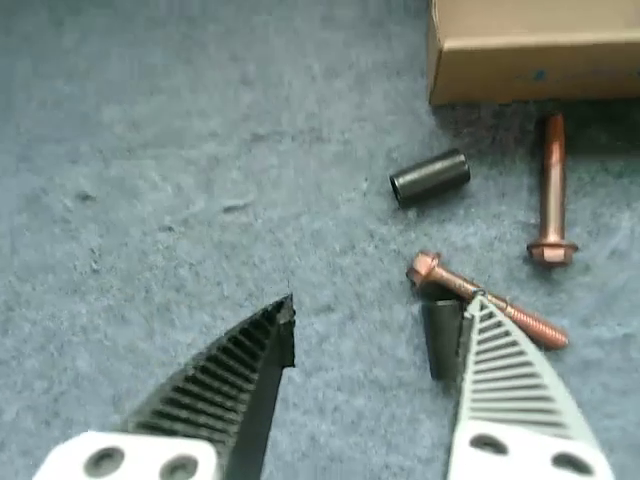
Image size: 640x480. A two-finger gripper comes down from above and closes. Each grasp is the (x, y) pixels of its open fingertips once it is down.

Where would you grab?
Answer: [[514, 189], [587, 191]]

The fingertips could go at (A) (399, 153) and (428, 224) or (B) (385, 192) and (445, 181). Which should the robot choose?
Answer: A

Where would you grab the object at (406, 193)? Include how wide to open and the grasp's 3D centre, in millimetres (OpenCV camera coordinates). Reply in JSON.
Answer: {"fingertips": [[361, 198], [496, 168]], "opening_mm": 65, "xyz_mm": [52, -27, 220]}

